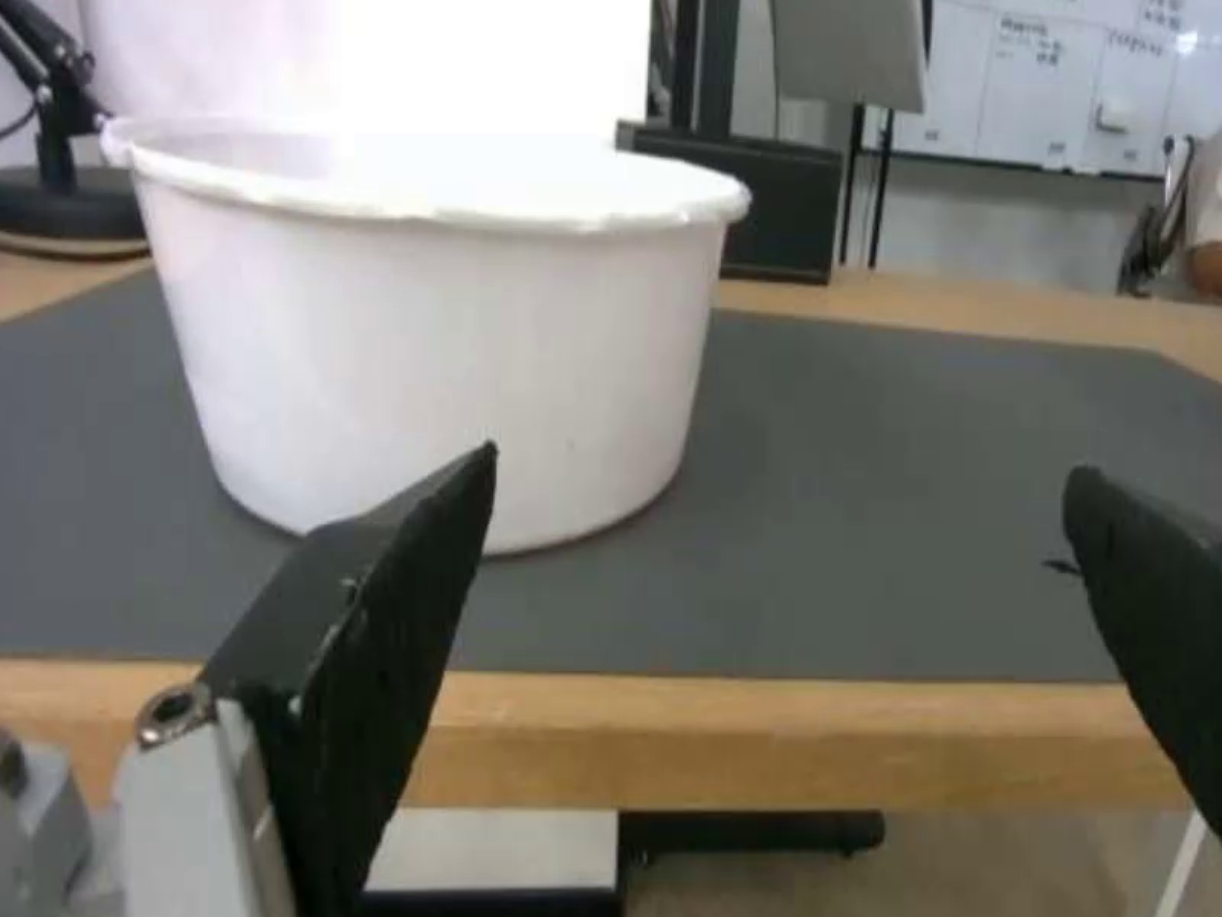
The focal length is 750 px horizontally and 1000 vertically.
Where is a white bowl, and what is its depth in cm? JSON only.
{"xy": [393, 301], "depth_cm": 21.3}
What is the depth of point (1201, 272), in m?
1.908
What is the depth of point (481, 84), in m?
0.767
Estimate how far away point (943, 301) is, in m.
0.728
